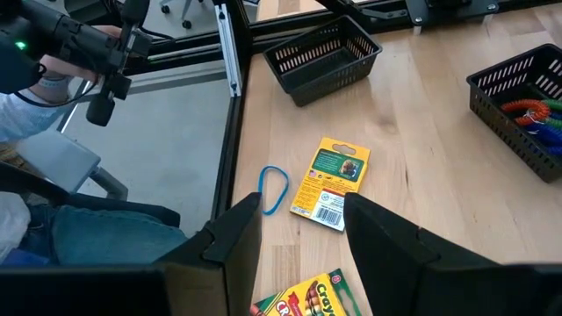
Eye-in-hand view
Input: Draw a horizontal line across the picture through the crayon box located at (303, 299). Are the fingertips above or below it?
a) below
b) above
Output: b
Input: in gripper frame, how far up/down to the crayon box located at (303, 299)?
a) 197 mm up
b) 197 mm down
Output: b
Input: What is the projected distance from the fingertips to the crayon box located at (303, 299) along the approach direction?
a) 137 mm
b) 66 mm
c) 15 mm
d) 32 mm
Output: a
